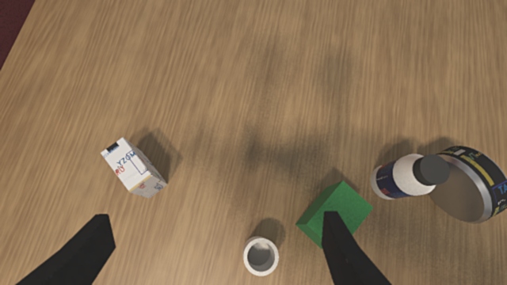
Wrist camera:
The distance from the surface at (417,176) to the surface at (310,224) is 11.7 centimetres.
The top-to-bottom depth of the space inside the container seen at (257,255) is 4.4 centimetres.
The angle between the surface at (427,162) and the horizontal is 0 degrees.
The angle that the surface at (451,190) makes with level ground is 90 degrees.
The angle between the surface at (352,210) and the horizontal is 0 degrees.
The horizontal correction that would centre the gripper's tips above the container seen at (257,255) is 4.5 centimetres.
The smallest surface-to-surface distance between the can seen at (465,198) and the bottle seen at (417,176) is 1.7 centimetres.
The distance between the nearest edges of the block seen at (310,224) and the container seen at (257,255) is 3.8 centimetres.
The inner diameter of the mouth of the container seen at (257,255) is 2.8 centimetres.
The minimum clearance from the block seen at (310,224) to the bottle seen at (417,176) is 3.9 centimetres.
